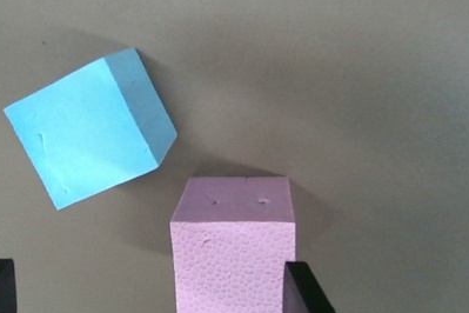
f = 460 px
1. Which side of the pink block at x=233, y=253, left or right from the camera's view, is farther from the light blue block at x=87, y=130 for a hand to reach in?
right
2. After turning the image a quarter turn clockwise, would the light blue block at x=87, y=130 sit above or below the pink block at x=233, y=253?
above
